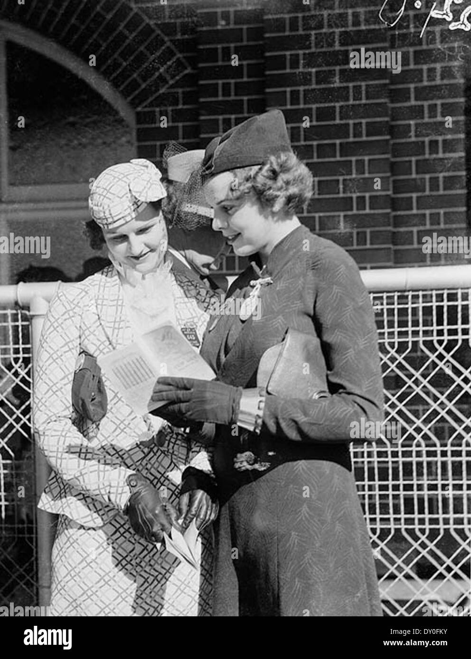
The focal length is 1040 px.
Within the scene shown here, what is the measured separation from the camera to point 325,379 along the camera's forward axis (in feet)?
9.20

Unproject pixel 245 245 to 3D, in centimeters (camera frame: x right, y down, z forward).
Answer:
(3, -23, 292)

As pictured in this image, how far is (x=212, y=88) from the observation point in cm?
449

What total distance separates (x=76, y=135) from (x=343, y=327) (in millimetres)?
2343

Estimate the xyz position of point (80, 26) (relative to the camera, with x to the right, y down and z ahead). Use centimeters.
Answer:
(-66, -129, 443)

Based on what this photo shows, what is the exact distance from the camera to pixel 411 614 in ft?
12.2

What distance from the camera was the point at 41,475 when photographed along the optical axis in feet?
11.9

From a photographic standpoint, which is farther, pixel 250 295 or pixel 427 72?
pixel 427 72

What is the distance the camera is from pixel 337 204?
4449mm

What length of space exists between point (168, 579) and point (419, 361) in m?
1.18

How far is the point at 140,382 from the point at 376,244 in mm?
1809

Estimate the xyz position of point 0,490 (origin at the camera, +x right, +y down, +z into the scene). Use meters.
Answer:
(-0.86, 0.59, 3.84)

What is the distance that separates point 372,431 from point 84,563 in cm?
99

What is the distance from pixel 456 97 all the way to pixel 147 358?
2.07 m

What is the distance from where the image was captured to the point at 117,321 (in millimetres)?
3172

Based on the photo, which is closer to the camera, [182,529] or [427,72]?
[182,529]

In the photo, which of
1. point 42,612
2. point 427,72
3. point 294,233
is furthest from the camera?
point 427,72

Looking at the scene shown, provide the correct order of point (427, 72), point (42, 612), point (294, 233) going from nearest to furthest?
point (294, 233) → point (42, 612) → point (427, 72)

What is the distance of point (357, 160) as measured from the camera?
441 cm

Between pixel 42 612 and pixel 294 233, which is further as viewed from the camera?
pixel 42 612

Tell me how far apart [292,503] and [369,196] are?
6.48 feet

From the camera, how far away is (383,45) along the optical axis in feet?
13.9

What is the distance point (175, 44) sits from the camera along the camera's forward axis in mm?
4441
